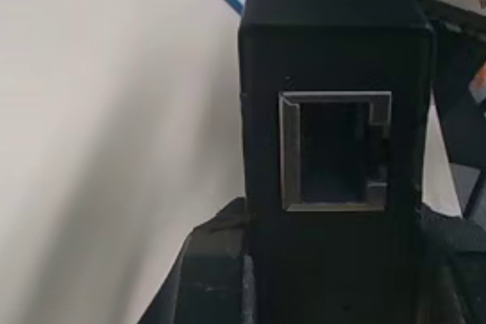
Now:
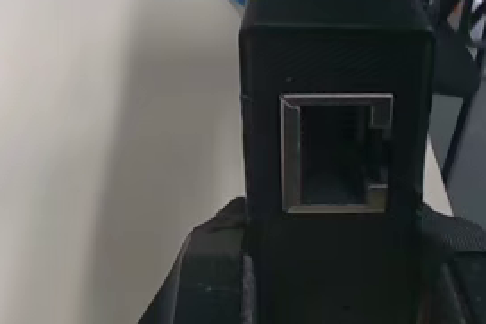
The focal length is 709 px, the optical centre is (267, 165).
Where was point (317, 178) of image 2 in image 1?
moved
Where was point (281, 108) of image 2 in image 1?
moved
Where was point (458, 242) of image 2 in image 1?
on the gripper
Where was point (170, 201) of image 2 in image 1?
hidden
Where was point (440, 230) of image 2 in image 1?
on the gripper
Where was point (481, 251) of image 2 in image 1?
on the gripper
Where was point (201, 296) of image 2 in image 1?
on the gripper
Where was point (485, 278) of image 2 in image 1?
on the gripper
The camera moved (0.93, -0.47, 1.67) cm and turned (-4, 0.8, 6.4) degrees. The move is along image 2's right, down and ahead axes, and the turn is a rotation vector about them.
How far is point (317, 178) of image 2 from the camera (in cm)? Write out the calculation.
Match in image 1: it moved, so can't triangulate
Estimated depth ≈ 8.4 cm
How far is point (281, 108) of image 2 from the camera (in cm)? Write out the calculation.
Match in image 1: it moved, so can't triangulate
Estimated depth ≈ 8.1 cm
